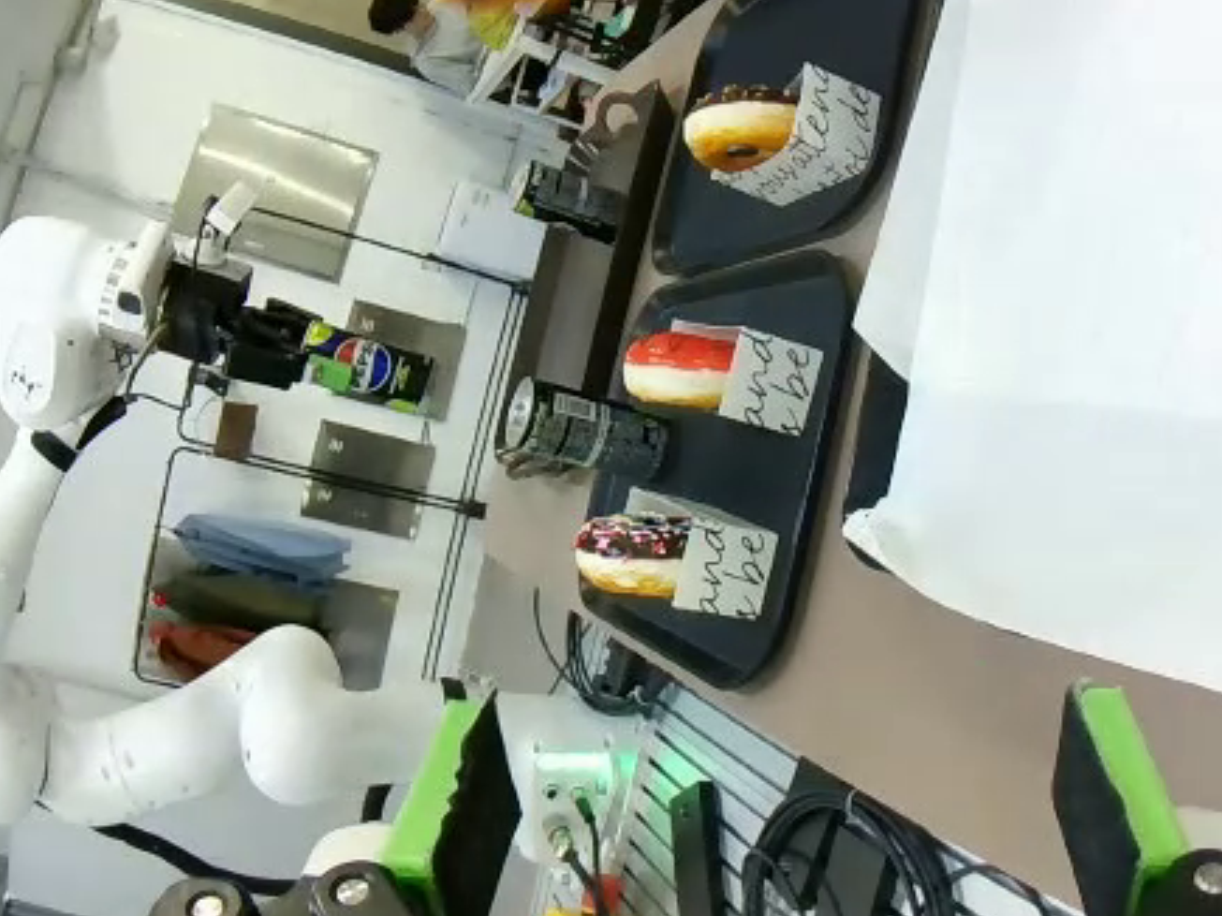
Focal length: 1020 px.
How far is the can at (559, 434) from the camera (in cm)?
75.7
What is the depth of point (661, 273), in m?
0.852
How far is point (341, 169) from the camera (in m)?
3.810
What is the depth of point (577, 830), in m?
0.984
